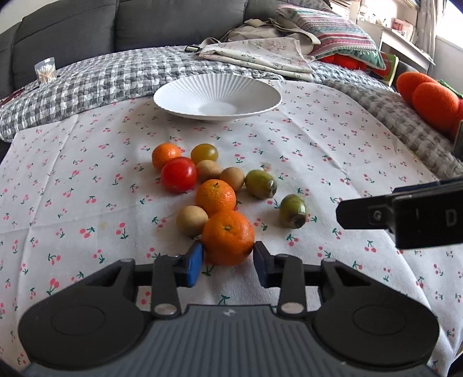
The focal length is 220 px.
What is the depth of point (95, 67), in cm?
43.3
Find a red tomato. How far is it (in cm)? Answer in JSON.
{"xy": [179, 173], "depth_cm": 21.1}
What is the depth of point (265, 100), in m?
0.35
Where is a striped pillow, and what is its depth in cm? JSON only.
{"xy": [340, 36], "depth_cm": 52.6}
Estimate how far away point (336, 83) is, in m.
0.46
